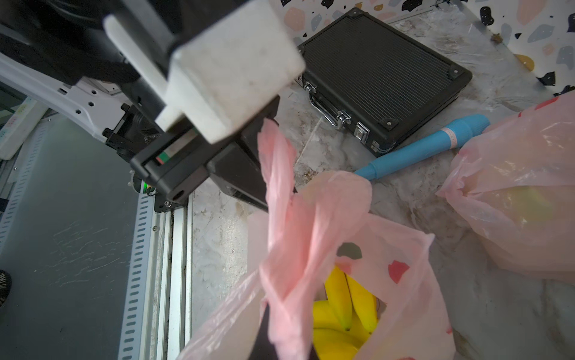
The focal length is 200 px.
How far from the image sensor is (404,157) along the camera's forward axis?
346mm

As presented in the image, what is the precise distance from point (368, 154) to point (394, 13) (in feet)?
1.53

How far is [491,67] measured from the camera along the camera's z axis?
420 mm

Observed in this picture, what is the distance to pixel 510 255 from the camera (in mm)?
238

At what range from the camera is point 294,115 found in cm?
45.9

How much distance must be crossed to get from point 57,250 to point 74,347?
7.69 inches

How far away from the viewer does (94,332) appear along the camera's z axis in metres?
0.35

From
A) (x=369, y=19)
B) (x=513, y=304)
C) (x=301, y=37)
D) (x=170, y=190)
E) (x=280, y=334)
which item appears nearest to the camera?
(x=280, y=334)

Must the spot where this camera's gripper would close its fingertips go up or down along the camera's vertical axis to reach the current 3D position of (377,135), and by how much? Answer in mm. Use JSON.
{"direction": "up", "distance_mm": 119}

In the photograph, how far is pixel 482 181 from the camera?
250 mm

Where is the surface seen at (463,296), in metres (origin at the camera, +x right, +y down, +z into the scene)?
(0.255, 0.155, 0.285)

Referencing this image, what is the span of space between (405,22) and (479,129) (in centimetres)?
35.0

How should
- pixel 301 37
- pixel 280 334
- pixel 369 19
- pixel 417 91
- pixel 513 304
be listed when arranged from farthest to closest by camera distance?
pixel 301 37 → pixel 369 19 → pixel 417 91 → pixel 513 304 → pixel 280 334

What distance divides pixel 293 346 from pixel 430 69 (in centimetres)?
46.8

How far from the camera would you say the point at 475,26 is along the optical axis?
0.48 meters

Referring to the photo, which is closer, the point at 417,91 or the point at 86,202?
the point at 417,91

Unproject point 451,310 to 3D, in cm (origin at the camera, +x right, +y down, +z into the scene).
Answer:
(23.6, 17.1, 28.1)

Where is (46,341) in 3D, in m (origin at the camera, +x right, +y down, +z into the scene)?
(-0.426, 0.273, 0.362)

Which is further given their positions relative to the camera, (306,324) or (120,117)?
(120,117)

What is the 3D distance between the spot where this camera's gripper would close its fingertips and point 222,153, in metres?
0.07

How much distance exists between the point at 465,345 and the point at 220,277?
14.36 inches

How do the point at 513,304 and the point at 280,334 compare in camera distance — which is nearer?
the point at 280,334

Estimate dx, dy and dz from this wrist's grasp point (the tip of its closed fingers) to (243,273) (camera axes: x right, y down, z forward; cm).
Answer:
(-7.0, 10.2, 25.4)

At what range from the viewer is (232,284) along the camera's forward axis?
13.64 inches

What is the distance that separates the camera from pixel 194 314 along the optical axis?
338 mm

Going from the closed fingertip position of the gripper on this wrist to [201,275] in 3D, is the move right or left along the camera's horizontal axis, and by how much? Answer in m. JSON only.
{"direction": "left", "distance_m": 0.146}

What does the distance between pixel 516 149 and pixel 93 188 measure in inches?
30.00
